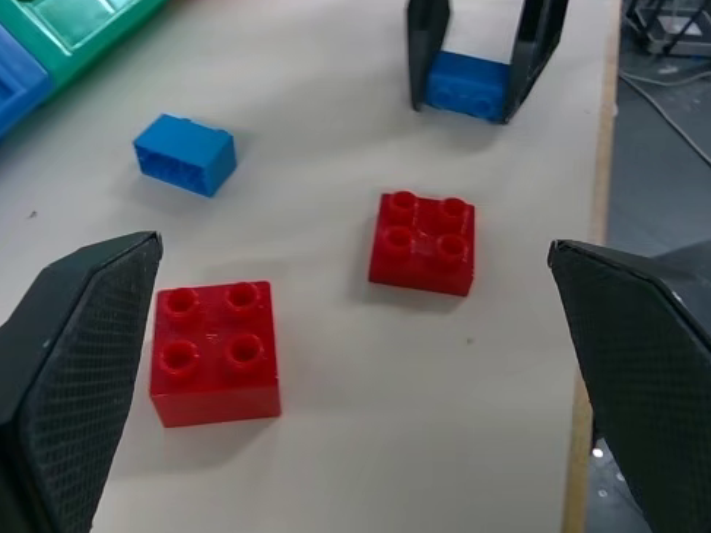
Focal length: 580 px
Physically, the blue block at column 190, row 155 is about 3.8 cm in length.
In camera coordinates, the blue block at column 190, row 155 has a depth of 20.9 cm.
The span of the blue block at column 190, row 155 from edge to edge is 2.4 cm.
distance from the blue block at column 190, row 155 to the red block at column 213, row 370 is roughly 9.3 cm
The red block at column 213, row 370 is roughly 3.1 cm across.
